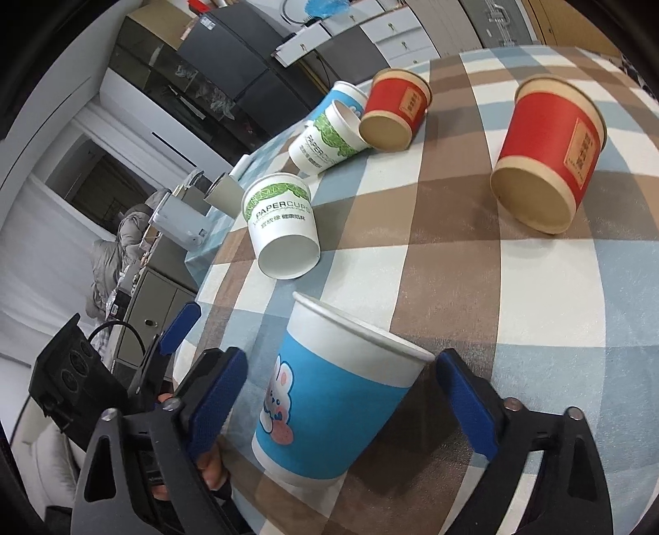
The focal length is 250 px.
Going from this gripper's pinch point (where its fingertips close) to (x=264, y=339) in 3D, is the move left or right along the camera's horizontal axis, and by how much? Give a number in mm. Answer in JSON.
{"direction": "left", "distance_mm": 69}

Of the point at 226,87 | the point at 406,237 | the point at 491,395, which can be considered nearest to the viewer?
the point at 491,395

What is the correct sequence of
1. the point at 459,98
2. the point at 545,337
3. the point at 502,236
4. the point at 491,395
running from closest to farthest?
the point at 491,395 → the point at 545,337 → the point at 502,236 → the point at 459,98

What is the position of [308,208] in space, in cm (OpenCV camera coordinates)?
(-2.7, -6.7, 22.0)

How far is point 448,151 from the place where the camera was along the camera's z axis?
0.193m

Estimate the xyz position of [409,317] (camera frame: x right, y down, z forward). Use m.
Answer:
(0.043, 0.021, 0.148)

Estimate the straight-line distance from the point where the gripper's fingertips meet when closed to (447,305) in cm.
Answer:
6.6

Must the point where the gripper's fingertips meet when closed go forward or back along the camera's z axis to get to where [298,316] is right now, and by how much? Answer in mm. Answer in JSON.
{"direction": "back", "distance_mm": 30}

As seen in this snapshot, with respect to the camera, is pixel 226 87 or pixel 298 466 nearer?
pixel 298 466

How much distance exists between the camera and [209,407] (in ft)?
0.243

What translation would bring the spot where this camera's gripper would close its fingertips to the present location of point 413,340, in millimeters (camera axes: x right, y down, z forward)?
(42, -4, 10)

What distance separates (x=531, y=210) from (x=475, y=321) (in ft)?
0.235

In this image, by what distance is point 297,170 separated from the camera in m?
0.363

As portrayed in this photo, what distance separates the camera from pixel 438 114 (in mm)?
229

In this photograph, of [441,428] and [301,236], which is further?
[301,236]

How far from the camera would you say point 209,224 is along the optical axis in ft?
2.833

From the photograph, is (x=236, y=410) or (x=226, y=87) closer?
(x=236, y=410)

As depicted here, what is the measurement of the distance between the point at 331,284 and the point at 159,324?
1035 millimetres

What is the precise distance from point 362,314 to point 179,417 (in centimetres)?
13.0

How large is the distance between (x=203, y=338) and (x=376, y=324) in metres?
0.252

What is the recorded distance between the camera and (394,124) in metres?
0.199

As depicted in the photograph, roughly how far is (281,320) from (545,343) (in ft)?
0.649

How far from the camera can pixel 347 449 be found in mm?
92

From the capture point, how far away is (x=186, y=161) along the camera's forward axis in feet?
8.659

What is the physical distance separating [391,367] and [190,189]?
4.197ft

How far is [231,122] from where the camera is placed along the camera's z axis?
2.048 metres

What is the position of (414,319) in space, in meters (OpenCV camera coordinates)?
(0.045, 0.022, 0.145)
